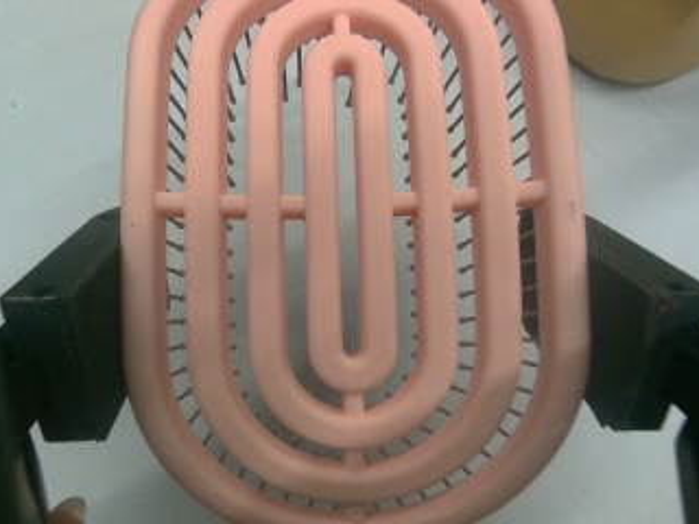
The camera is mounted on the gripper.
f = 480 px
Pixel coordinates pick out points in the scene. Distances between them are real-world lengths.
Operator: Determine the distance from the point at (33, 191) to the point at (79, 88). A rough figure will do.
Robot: Approx. 5 cm
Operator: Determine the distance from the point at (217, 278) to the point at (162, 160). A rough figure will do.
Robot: Approx. 2 cm
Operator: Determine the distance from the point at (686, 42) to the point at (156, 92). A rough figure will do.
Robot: Approx. 17 cm
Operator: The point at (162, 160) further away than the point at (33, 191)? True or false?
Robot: False
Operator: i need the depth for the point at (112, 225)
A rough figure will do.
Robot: Approx. 8 cm
